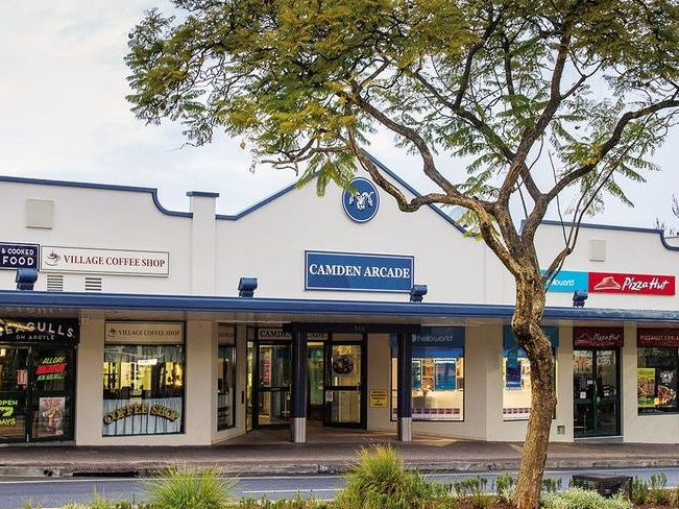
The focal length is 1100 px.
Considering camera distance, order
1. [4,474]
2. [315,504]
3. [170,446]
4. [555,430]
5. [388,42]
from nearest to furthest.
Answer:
1. [315,504]
2. [388,42]
3. [4,474]
4. [170,446]
5. [555,430]

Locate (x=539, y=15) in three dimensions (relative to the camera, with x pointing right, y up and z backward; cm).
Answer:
(274, 328, -1517)

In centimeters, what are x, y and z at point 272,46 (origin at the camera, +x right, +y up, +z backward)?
(-95, 295, -1551)

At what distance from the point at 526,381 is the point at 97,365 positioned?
1214cm

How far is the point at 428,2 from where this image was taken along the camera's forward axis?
14709mm

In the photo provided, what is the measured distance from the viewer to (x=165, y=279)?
996 inches

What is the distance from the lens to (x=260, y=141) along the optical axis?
52.2 ft

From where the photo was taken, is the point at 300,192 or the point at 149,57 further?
the point at 300,192

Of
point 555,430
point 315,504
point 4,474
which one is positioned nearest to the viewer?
point 315,504

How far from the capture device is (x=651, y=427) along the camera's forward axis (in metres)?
33.0

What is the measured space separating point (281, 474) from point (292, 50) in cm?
988

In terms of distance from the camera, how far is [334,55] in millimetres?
15589

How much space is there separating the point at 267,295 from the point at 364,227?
332 cm

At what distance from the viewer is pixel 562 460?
25821 mm

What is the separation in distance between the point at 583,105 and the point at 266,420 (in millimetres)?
15517

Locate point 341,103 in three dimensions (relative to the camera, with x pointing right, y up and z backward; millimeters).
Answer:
(29, 2183, -15906)

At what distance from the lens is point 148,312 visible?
24.7m

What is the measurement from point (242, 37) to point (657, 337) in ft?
68.6

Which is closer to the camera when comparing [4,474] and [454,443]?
[4,474]

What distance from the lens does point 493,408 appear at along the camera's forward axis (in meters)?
29.9

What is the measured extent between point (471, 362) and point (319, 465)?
8952 mm

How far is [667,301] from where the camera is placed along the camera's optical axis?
33.7 m
